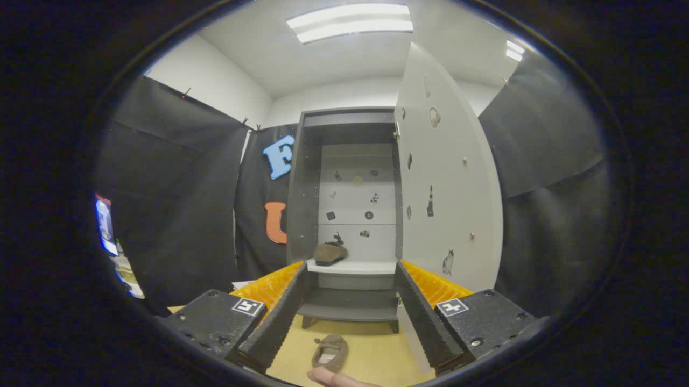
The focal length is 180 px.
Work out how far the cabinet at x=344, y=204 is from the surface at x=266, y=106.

1932 millimeters

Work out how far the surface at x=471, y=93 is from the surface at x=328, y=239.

2422 millimeters

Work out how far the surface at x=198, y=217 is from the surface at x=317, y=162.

848 millimeters

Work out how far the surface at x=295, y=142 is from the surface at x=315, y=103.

1592 millimeters

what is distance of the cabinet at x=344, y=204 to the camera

786 millimeters

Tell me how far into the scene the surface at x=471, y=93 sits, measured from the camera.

1357 millimeters

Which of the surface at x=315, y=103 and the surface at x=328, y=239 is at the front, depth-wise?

the surface at x=328, y=239

